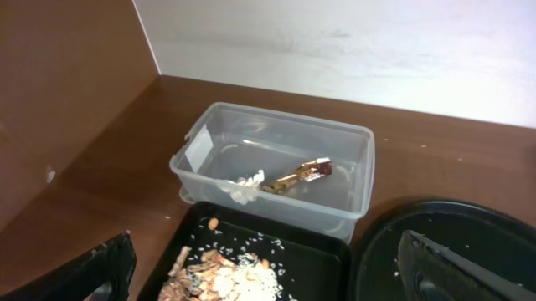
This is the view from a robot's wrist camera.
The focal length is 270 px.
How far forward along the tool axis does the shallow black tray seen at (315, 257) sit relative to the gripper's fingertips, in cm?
approx. 24.2 centimetres
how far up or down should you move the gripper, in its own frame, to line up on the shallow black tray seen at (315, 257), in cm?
down 27.0 centimetres
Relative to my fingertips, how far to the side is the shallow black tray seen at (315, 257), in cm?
right 7.4 centimetres
